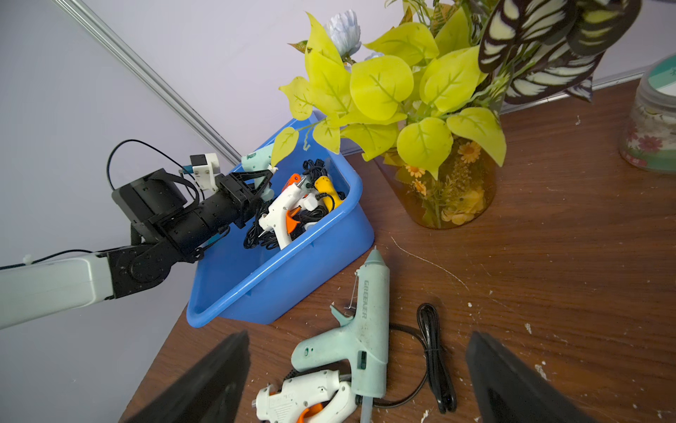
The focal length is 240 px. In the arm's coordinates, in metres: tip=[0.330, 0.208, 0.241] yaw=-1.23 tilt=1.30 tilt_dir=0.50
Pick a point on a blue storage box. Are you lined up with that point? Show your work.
Blue storage box: pixel (250, 285)
Spot straight below the gripper: below the picture
Gap right in the picture ≈ -0.213 m
Gap up in the picture ≈ 0.132 m
Picture right, in the arm's axes = (cos(yaw), sin(yaw)) = (cos(-1.23), sin(-1.23)) = (0.334, -0.942)
Picture up, in the arm's axes = (-sin(yaw), cos(yaw)) = (0.942, 0.334)
Move = gap right × picture right + gap up × picture up = -0.213 × (0.334, -0.942) + 0.132 × (0.942, 0.334) = (0.053, 0.245) m
New position = tip + move = (0.330, 0.208) + (0.053, 0.245) = (0.383, 0.453) m
Distance to move = √(0.053² + 0.245²) = 0.251 m
Lined up (within 0.02 m)? 0.251 ≥ 0.02, so no
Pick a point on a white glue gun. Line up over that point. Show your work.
White glue gun: pixel (308, 390)
Spot straight below the gripper: below the picture
Gap right in the picture ≈ -0.170 m
Gap up in the picture ≈ 0.034 m
Picture right, in the arm's axes = (cos(yaw), sin(yaw)) = (cos(-1.23), sin(-1.23)) = (0.334, -0.942)
Picture up, in the arm's axes = (-sin(yaw), cos(yaw)) = (0.942, 0.334)
Move = gap right × picture right + gap up × picture up = -0.170 × (0.334, -0.942) + 0.034 × (0.942, 0.334) = (-0.025, 0.171) m
New position = tip + move = (0.330, 0.208) + (-0.025, 0.171) = (0.305, 0.379) m
Distance to move = √((-0.025)² + 0.171²) = 0.173 m
Lined up already (within 0.02 m)? 0.173 ≥ 0.02, so no
